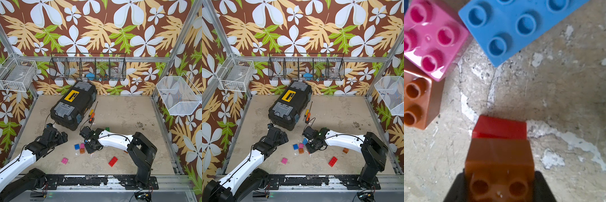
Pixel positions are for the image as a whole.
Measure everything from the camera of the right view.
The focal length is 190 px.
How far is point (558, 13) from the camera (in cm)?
8.5
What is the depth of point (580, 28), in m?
0.104
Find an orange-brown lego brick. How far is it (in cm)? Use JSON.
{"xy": [499, 170], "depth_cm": 8.4}
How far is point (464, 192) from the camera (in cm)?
8.2
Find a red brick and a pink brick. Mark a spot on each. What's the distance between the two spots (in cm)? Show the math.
Red brick: at (499, 126), depth ≈ 11.6 cm
Pink brick: at (431, 35), depth ≈ 9.6 cm
Offset across the image ≈ 5.9 cm
Depth offset = 11.6 - 9.6 = 2.0 cm
Total distance = sqrt(offset across the image^2 + depth offset^2) = sqrt(5.9^2 + 2.0^2) = 6.2 cm
